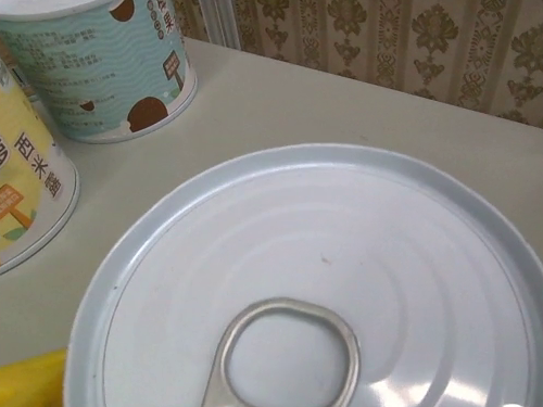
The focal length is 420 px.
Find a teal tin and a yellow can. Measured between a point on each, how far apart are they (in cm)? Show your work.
Teal tin: at (83, 13), depth ≈ 15.4 cm
Yellow can: at (12, 179), depth ≈ 14.2 cm
Offset in the image plane ≈ 6.4 cm
Depth offset = 15.4 − 14.2 = 1.2 cm
Straight-line distance = √(offset in the image plane² + depth offset²) = √(6.4² + 1.2²) = 6.5 cm
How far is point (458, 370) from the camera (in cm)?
6.9
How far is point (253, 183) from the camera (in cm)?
9.5
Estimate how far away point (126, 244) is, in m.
0.09
